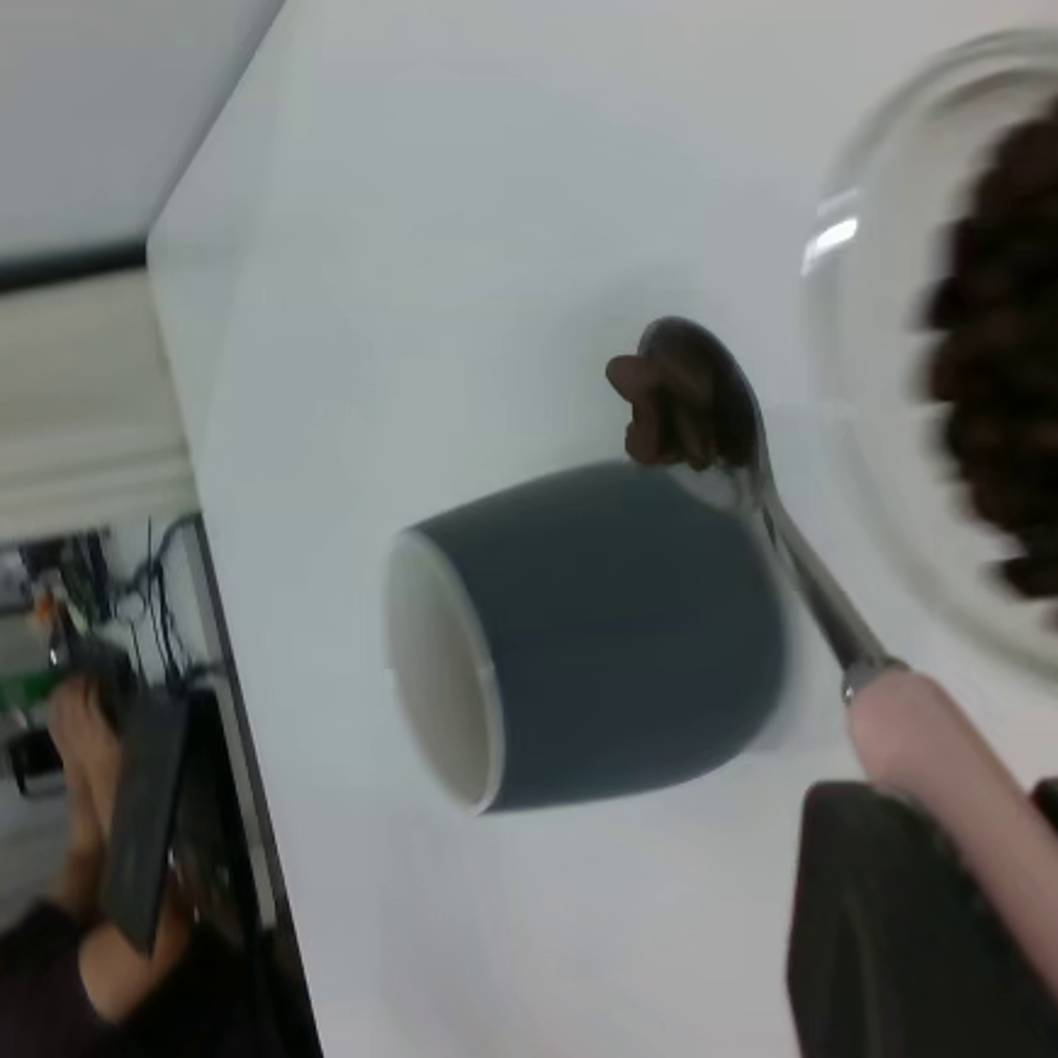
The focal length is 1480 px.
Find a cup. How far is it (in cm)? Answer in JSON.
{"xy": [587, 621], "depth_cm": 35.9}
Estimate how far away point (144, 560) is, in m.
1.62
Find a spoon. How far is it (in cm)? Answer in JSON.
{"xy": [1003, 850], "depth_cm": 11.6}
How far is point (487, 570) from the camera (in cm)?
36.2
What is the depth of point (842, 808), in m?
0.12
